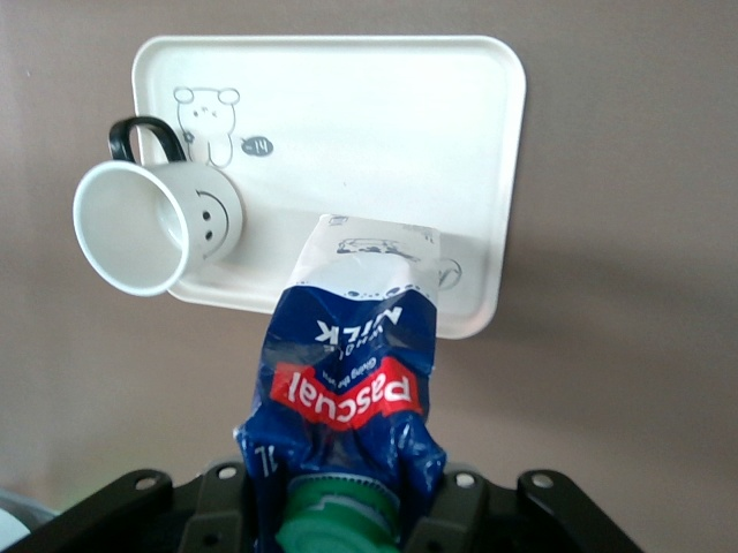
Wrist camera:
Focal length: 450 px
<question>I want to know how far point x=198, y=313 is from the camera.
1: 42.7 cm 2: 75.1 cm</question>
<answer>1</answer>
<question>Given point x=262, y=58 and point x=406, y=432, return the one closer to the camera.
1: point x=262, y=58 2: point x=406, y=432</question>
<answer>2</answer>
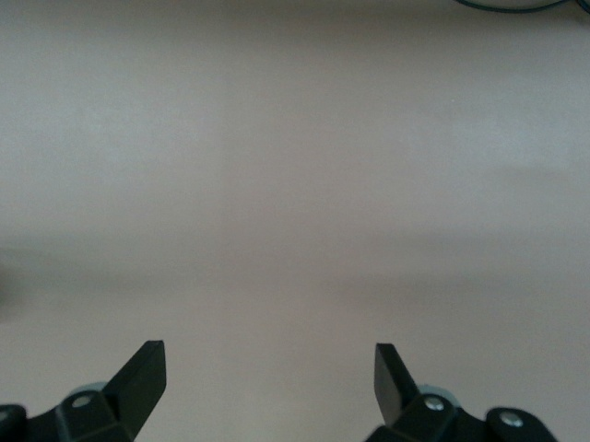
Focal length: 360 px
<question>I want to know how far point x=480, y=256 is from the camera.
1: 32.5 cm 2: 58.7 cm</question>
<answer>2</answer>
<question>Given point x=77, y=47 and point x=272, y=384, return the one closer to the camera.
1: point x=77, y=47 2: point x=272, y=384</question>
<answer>1</answer>
